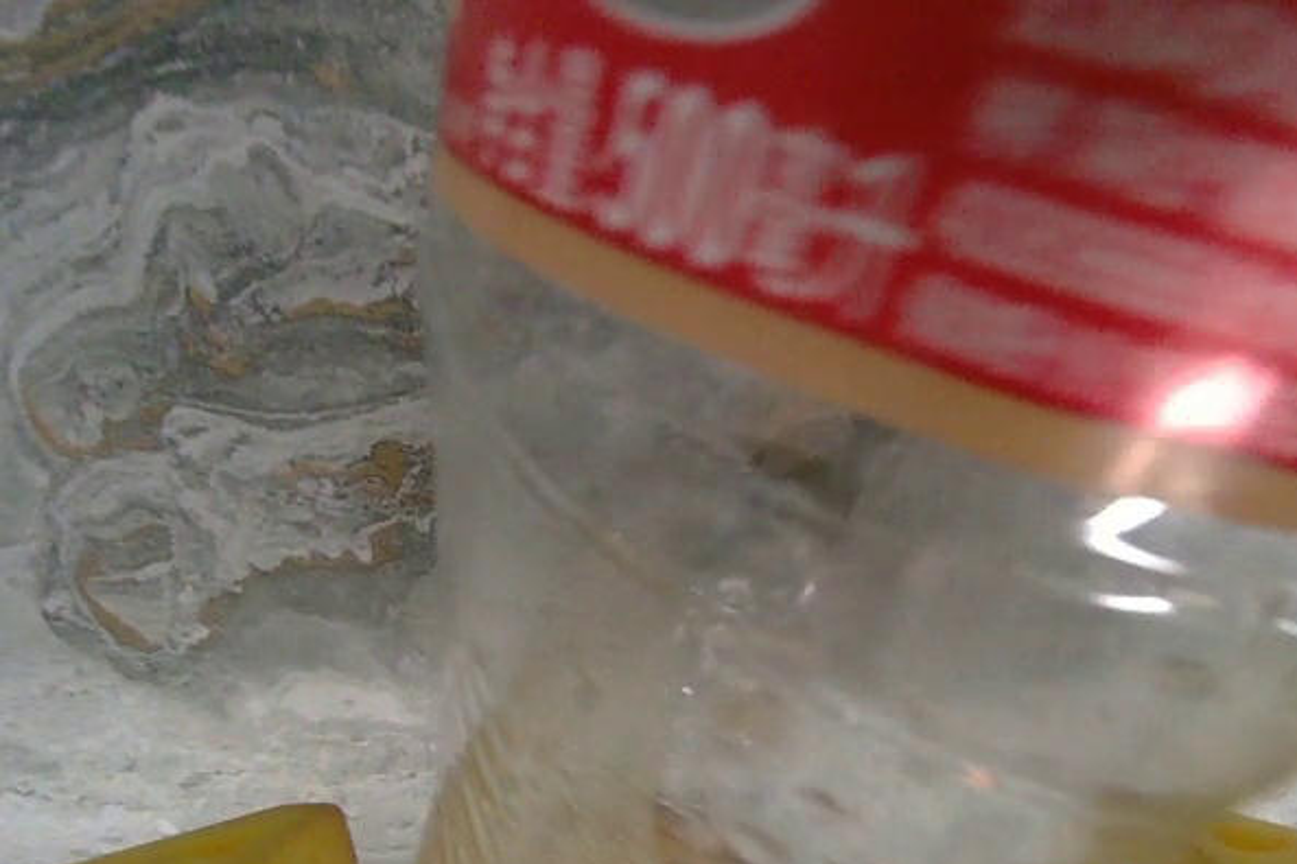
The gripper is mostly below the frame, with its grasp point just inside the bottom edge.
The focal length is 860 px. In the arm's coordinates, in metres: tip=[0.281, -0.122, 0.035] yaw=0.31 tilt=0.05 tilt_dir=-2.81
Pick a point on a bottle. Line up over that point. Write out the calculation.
Bottle: at (915, 416)
Spot straight below the gripper: (726, 785)
Offset right in the image ≈ 0.020 m
Offset up in the image ≈ 0.043 m
Image right, in the arm's axes = (cos(yaw), sin(yaw)) = (cos(0.31), sin(0.31)) = (0.952, 0.305)
Image up, in the arm's axes = (-sin(yaw), cos(yaw)) = (-0.305, 0.952)
Move = offset right × image right + offset up × image up = 0.020 × (0.952, 0.305) + 0.043 × (-0.305, 0.952) = (0.006, 0.047) m
Goal = tip + move = (0.281, -0.122) + (0.006, 0.047) = (0.287, -0.075) m
Length of the move = √(0.006² + 0.047²) = 0.047 m
Already lined up (within 0.02 m)? 0.047 ≥ 0.02, so no
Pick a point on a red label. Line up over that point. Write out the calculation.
Red label: at (1101, 208)
Spot straight below the gripper: (726, 785)
Offset right in the image ≈ 0.034 m
Offset up in the image ≈ 0.064 m
Image right, in the arm's axes = (cos(yaw), sin(yaw)) = (cos(0.31), sin(0.31)) = (0.952, 0.305)
Image up, in the arm's axes = (-sin(yaw), cos(yaw)) = (-0.305, 0.952)
Move = offset right × image right + offset up × image up = 0.034 × (0.952, 0.305) + 0.064 × (-0.305, 0.952) = (0.013, 0.071) m
Goal = tip + move = (0.281, -0.122) + (0.013, 0.071) = (0.294, -0.051) m
Length of the move = √(0.013² + 0.071²) = 0.072 m
Already lined up (within 0.02 m)? 0.072 ≥ 0.02, so no
